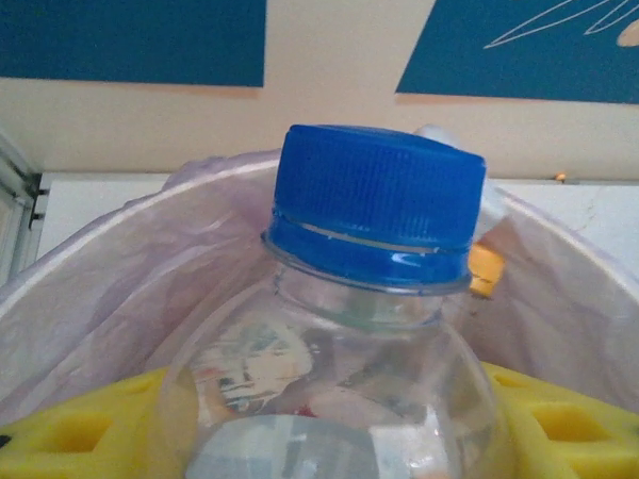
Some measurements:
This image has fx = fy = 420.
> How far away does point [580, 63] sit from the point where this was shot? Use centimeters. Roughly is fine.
37 centimeters.
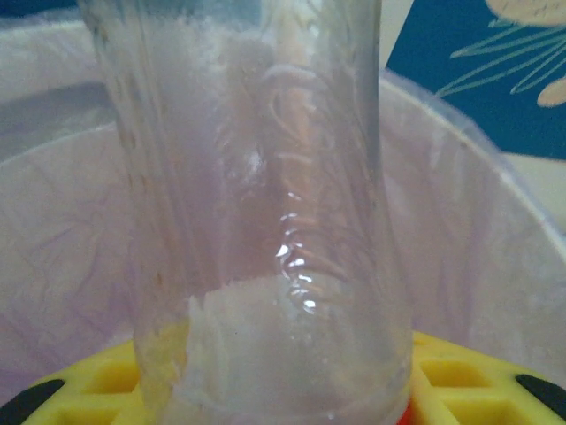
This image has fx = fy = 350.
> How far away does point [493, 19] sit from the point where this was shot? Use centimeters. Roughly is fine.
30 centimeters.
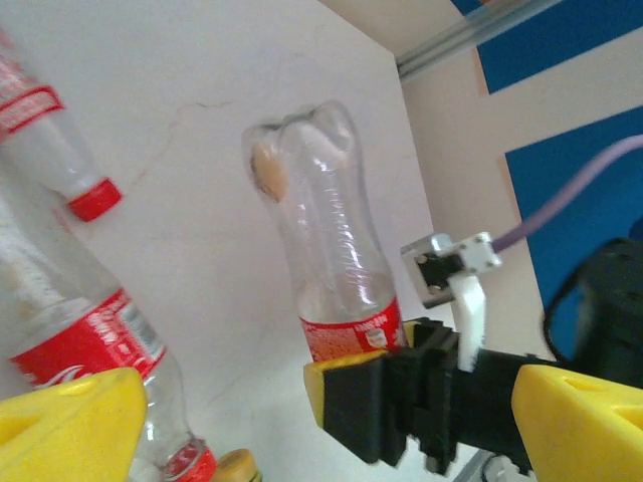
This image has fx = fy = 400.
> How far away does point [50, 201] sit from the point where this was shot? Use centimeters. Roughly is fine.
22 centimeters.
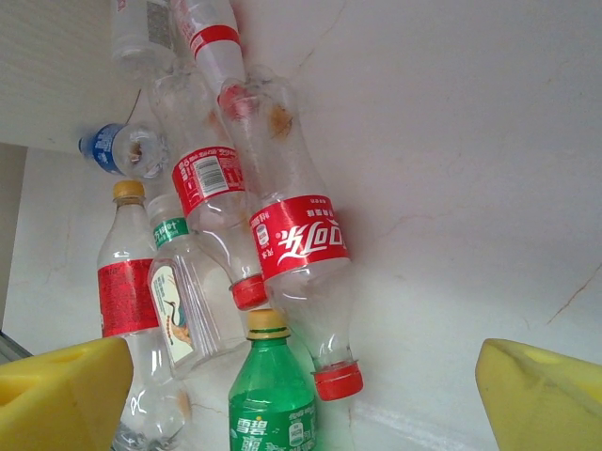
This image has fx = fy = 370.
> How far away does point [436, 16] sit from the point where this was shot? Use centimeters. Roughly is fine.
25 centimeters.
